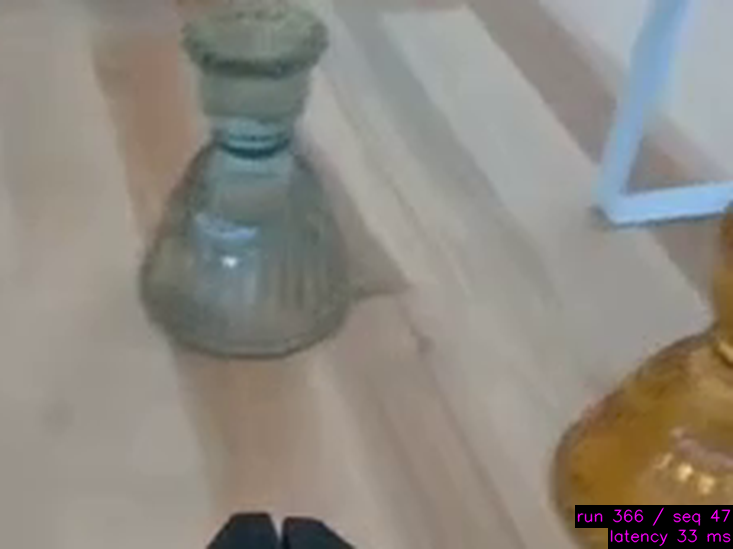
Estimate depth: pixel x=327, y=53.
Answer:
About 463 millimeters.
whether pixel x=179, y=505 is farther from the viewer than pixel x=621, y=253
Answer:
Nope.
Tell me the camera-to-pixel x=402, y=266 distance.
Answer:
About 360 millimeters.
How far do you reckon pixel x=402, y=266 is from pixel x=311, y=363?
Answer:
About 57 millimeters.
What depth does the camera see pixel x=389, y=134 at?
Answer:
About 421 millimeters.
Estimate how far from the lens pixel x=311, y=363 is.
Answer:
About 320 millimeters.
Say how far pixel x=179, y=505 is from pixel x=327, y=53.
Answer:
About 248 millimeters.
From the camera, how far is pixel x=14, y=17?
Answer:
About 468 millimeters.
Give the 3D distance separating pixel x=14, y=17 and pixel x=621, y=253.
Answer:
About 283 millimeters.
